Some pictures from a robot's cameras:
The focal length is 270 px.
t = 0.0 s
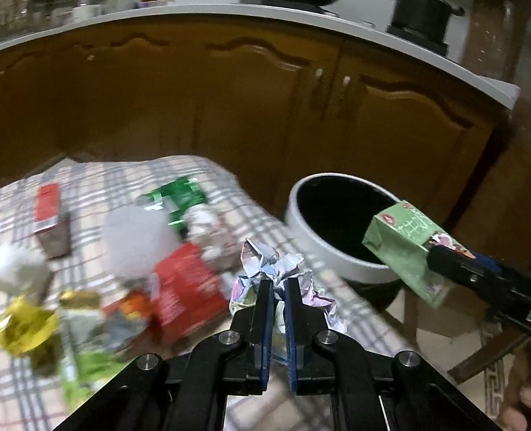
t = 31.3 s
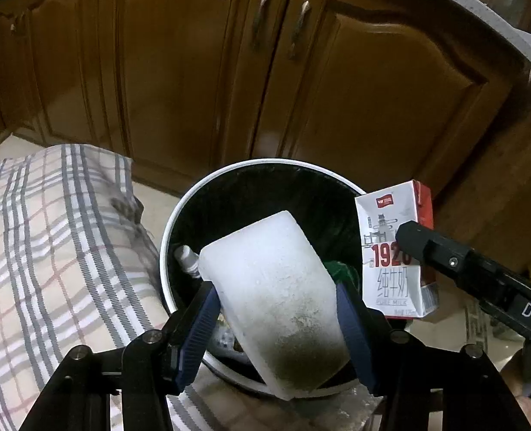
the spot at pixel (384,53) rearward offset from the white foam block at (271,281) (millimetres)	255
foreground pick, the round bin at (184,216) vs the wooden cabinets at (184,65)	round bin
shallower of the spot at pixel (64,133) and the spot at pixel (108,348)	spot at pixel (108,348)
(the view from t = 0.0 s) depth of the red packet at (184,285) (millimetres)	198
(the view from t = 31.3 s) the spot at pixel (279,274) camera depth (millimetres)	109
